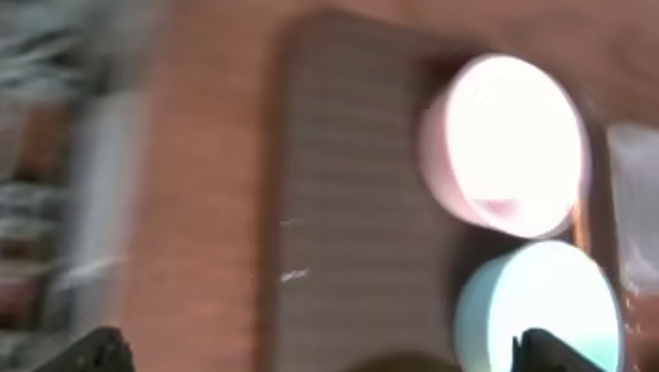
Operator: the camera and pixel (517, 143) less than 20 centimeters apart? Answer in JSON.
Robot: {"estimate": false}
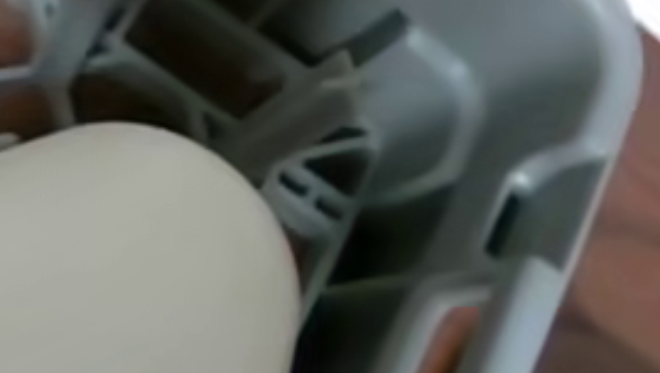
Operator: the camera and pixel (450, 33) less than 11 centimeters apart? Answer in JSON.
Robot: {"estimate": false}
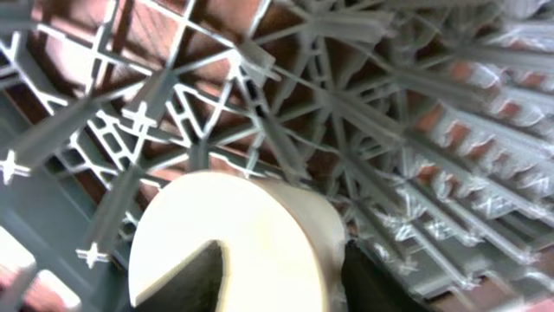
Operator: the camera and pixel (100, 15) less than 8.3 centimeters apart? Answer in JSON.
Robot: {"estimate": false}
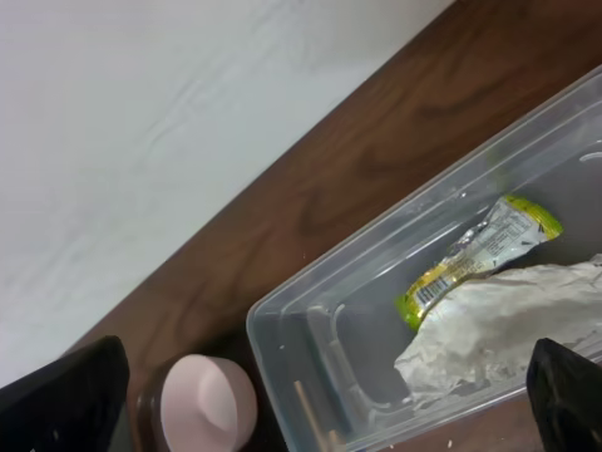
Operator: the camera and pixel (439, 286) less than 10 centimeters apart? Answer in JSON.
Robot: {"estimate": false}
